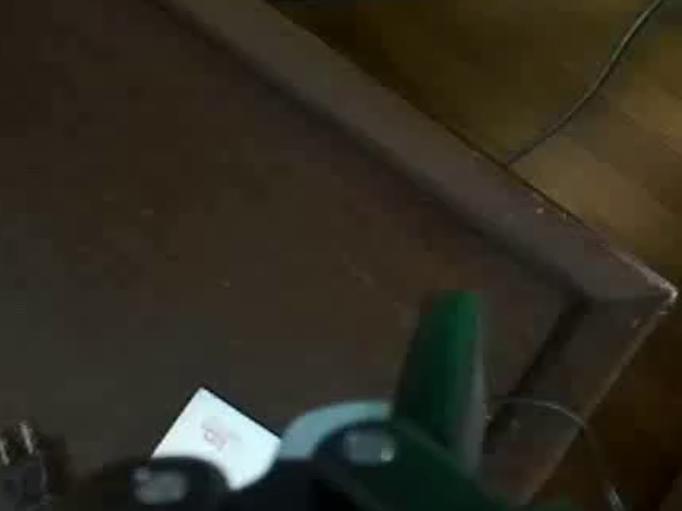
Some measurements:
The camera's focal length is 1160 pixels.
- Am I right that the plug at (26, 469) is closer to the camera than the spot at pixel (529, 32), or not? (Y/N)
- Y
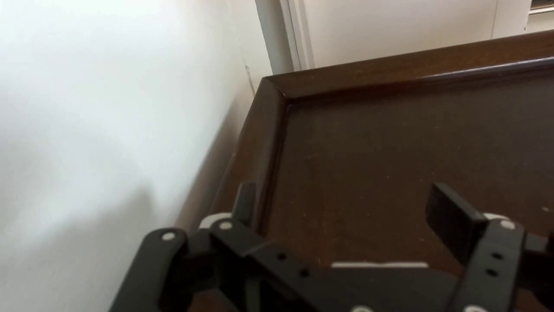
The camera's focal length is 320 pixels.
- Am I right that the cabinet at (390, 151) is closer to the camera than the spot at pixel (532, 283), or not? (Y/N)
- N
